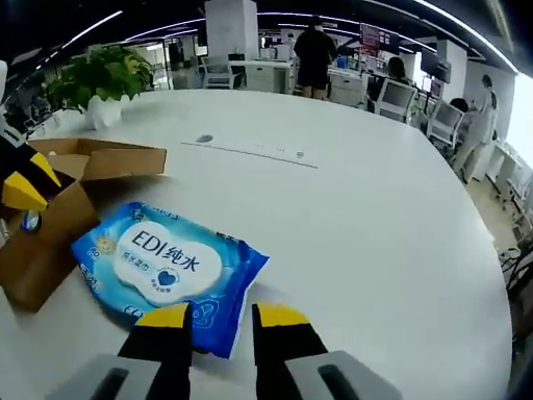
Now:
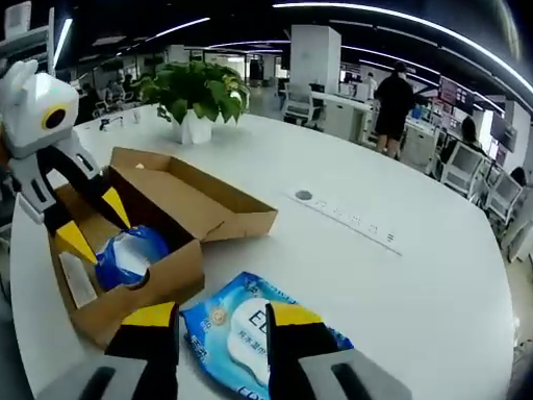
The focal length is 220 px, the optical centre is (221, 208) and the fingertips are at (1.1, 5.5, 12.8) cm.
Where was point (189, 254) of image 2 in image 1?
[75, 197]
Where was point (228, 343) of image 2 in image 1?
[114, 266]
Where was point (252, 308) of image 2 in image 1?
[136, 231]
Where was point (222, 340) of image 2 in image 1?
[109, 265]
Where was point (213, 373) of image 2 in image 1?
[104, 298]
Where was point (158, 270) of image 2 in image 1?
[48, 212]
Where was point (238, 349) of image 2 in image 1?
[124, 270]
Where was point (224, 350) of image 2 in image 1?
[112, 274]
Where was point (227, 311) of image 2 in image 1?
[115, 240]
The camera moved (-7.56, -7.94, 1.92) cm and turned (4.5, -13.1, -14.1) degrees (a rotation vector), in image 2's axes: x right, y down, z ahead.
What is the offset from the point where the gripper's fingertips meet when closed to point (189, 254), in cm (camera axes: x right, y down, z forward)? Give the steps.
Same point in image 1: (75, 197)
Lens distortion: too large to triangulate
Depth ≈ 22.5 cm
Right of the camera = (x - centre x) · depth / focal length = (189 - 221) · 22.5 / 220 = -3.3 cm
Down from the camera = (y - centre y) · depth / focal length = (254 - 208) · 22.5 / 220 = 4.7 cm
Offset = (right, down, depth) - fingertips = (-3.3, 4.7, 22.5) - (1.1, 5.5, 12.8) = (-4.4, -0.8, 9.7) cm
If I closed now, would that point be between the fingertips? no
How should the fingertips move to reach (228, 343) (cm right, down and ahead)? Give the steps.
Same point in image 1: (114, 266)
Lens distortion: too large to triangulate
Depth ≈ 18.1 cm
Right of the camera ≈ 0.7 cm
Down from the camera ≈ 12.8 cm
Offset = (right, down, depth) - fingertips = (0.7, 12.8, 18.1) - (1.1, 5.5, 12.8) = (-0.4, 7.3, 5.3) cm
If I closed now, would that point be between the fingertips? no
